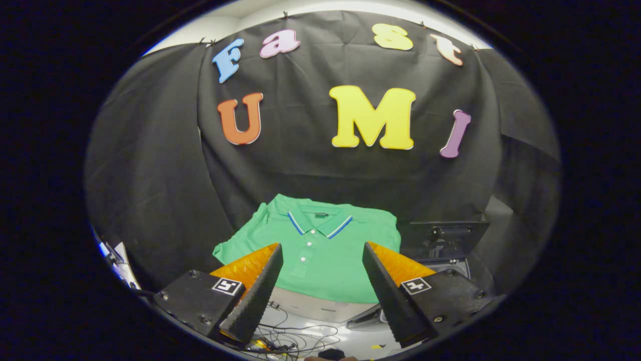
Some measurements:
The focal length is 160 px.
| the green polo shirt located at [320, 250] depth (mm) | 310 |
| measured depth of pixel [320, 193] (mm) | 905 |
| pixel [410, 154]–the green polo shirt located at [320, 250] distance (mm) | 654 |
